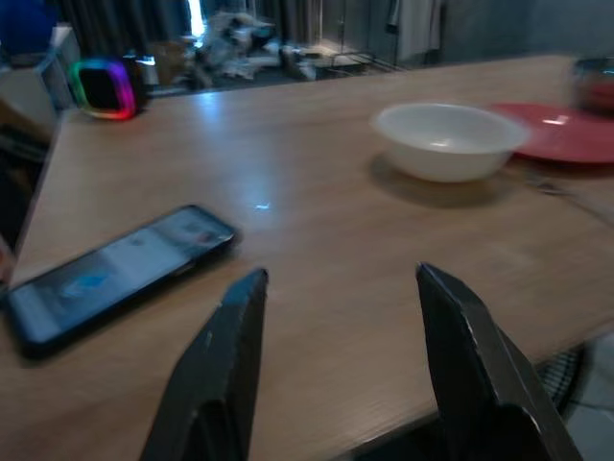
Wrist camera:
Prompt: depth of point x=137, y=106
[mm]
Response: 609 mm.

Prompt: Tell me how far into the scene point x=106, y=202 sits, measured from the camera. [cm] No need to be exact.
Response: 40 cm.

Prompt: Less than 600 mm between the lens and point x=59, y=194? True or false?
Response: True.

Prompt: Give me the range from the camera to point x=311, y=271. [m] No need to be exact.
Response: 0.30 m.

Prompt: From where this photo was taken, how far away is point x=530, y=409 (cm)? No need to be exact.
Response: 6 cm.

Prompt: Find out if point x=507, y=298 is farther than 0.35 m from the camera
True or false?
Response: False.

